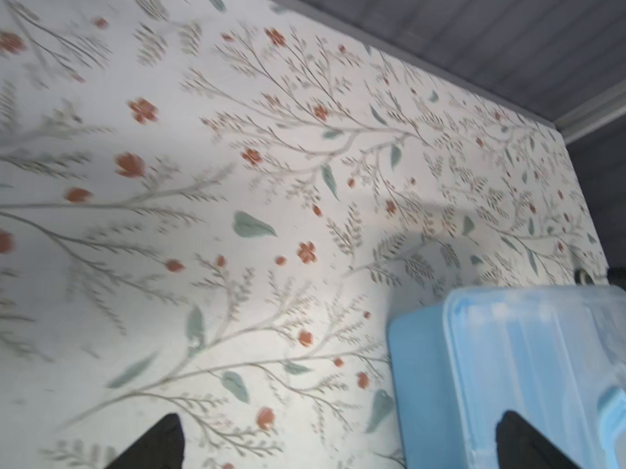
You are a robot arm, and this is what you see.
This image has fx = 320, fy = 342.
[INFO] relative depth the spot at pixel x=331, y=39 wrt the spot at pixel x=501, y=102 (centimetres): -16.1
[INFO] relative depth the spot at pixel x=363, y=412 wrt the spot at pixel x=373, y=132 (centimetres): -10.3
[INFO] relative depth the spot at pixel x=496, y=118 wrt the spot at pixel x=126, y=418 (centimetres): 31.2
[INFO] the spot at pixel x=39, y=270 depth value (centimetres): 17.5
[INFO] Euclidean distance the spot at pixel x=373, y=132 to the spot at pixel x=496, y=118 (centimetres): 27.8
